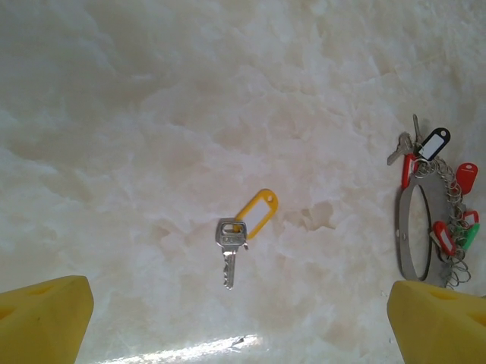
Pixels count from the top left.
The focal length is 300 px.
Prompt: From the small silvery key seen at 230,246, in which camera directions and by how much does the oblong yellow tag seen at 257,212 lie? Left/right, up/down, forward/back please.
Response: Right 2.2 centimeters, up 2.6 centimeters and forward 1.3 centimeters.

Prompt: For grasp planning: is the width of the oblong yellow tag more than 3.4 centimeters?
Response: No.

